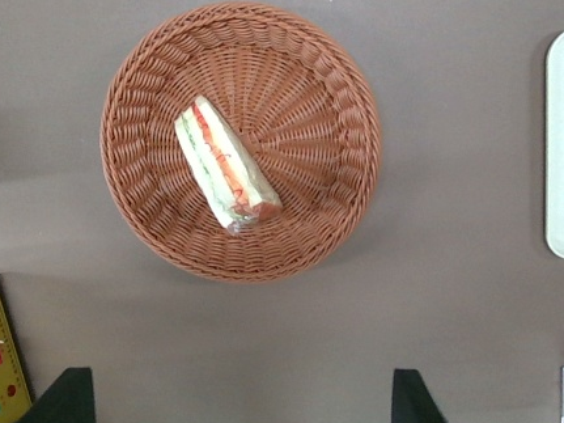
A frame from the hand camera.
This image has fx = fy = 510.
Let me know the depth of the sandwich at (225, 164). 49.4 cm
Point (394, 334) — depth? 64.2 cm
Point (162, 252) nearer to the lens than point (503, 397)? (Y/N) Y
Estimate, in the real 3D scene, the distance from point (45, 34) to the sandwich at (225, 164). 25.9 cm
Give the depth of point (189, 80) relative to the camera. 55.3 cm
Find the distance between point (482, 45) and the camera. 54.8 cm
